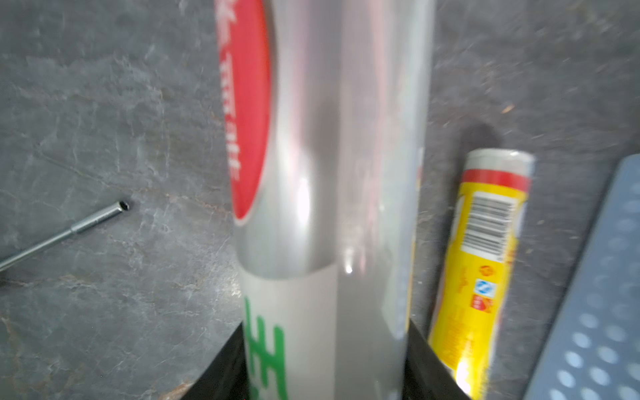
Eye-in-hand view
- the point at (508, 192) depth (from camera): 14.7 centimetres
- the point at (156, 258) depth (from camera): 17.2 centimetres
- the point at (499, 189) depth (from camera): 14.8 centimetres
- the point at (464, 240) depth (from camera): 15.6 centimetres
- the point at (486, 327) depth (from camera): 14.8 centimetres
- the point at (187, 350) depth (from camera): 17.4 centimetres
